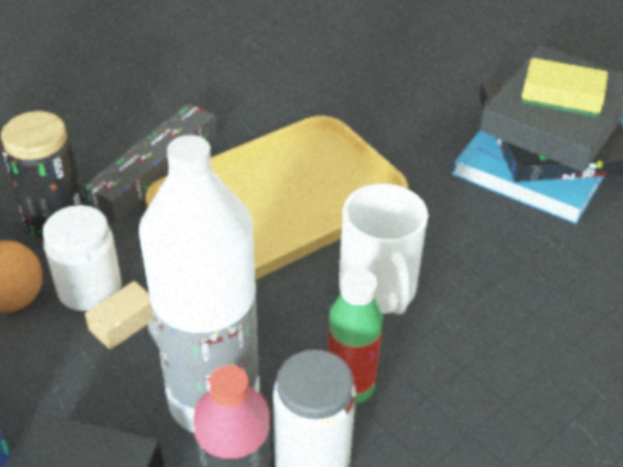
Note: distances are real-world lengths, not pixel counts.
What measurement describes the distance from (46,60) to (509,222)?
2.240 ft

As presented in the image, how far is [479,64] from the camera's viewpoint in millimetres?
1276

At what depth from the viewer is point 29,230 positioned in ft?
3.321

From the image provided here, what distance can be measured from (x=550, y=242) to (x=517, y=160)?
0.105 meters

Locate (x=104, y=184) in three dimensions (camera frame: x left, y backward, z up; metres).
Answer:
(0.237, -1.029, 0.056)

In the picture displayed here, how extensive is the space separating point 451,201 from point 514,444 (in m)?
0.333

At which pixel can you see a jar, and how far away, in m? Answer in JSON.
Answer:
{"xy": [313, 420], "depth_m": 0.719}

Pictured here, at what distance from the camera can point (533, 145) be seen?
106.1 cm

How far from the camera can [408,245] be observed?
88.6 centimetres

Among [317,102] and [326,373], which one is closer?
[326,373]

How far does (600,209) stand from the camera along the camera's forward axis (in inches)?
42.08

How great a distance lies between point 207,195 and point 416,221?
1.074 ft

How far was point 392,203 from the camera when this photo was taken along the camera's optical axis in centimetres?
94.4

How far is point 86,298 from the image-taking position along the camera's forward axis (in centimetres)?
92.4

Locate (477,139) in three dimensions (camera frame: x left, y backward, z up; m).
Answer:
(-0.207, -1.123, 0.117)

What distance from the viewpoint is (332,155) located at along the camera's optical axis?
1.124 metres
